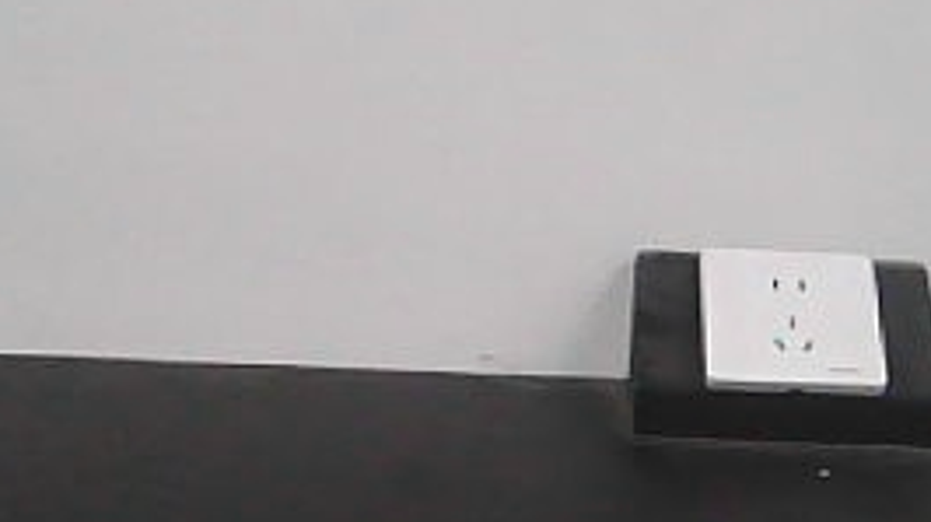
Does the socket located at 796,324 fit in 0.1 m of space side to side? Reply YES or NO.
YES

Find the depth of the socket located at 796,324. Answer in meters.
Close to 0.817 m.

